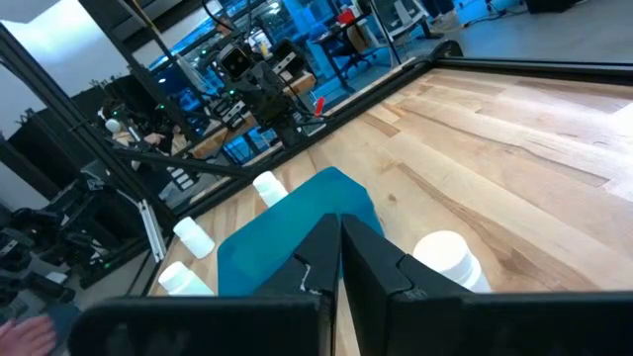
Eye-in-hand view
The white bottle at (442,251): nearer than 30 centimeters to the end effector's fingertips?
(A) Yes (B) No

(A)

